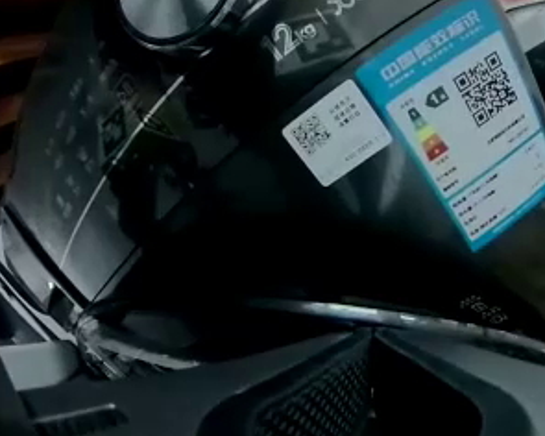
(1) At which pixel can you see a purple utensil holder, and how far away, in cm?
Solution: I can't find the purple utensil holder in this picture.
